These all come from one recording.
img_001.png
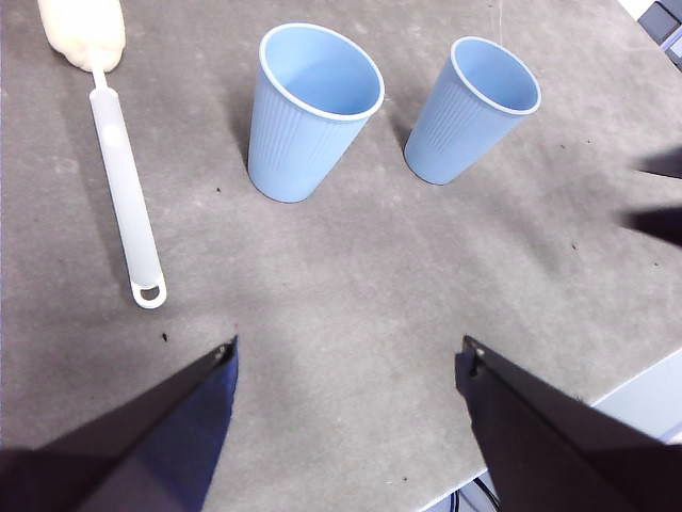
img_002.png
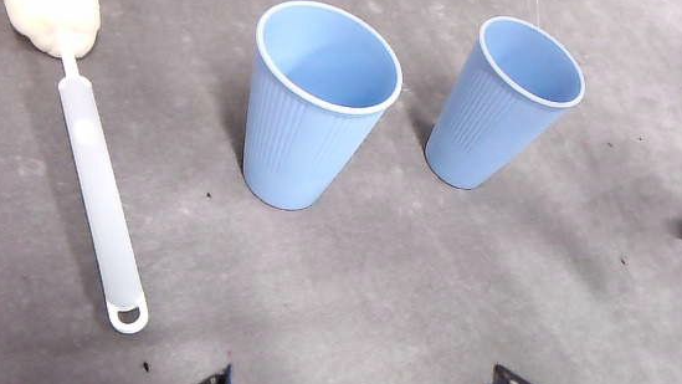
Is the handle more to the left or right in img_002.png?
left

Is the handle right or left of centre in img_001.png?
left

